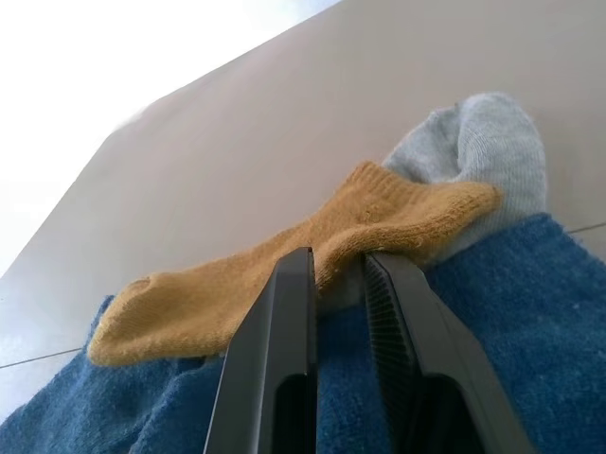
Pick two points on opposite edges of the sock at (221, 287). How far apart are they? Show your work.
True span ≈ 13.3 cm
Edge pixels: (89, 345), (464, 182)
Span in the image = √((464 - 89)² + (345 - 182)²) = 409 px
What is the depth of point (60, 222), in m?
0.451
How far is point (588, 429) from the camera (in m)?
0.070
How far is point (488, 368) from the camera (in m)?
0.061
